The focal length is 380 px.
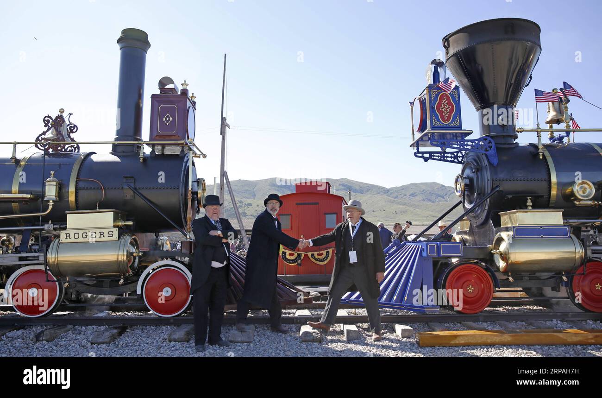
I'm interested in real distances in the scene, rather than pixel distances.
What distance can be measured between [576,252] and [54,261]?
25.0 feet

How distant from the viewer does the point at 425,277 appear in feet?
18.8

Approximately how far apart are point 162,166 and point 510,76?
6158 mm

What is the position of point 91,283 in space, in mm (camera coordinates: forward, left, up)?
(6047, 3320, -1338)

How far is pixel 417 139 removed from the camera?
6.70 meters

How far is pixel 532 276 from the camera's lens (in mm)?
6051

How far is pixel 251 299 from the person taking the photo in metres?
5.20

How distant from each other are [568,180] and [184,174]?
6.32 metres

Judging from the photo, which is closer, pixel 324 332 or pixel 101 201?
pixel 324 332

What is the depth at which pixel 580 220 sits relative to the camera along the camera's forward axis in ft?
20.4

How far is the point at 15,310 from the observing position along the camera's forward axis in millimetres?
6492

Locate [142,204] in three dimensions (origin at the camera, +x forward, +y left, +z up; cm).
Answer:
(618, 256, -9)

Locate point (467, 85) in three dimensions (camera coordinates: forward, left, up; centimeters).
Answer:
(710, -310, 211)

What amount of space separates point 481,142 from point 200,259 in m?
4.95

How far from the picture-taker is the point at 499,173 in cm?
625

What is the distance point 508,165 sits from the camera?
632 cm

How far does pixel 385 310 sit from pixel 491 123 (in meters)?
3.80

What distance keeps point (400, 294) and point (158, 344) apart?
11.2ft
